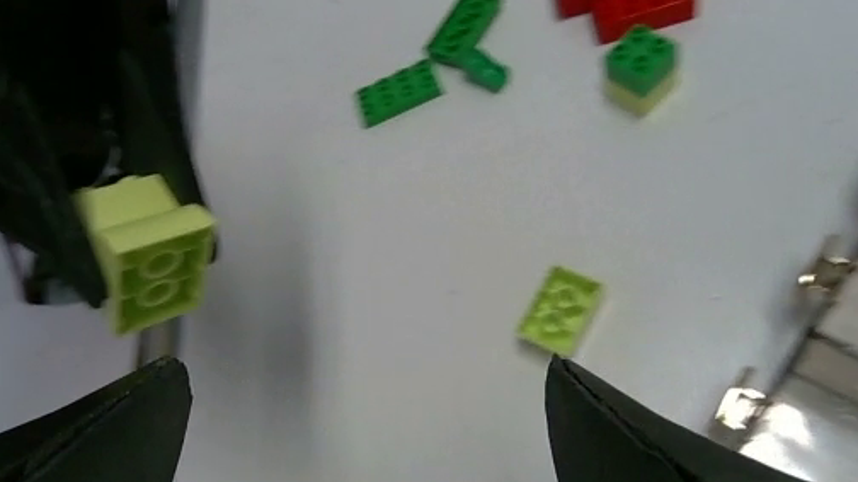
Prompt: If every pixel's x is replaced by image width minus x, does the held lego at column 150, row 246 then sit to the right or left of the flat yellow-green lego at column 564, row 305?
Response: right

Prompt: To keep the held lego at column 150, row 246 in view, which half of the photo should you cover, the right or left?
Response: right

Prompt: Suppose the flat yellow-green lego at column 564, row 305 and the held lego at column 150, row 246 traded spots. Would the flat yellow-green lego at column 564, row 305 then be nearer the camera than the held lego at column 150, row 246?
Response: yes

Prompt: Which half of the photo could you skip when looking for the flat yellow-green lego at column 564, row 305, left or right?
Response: left

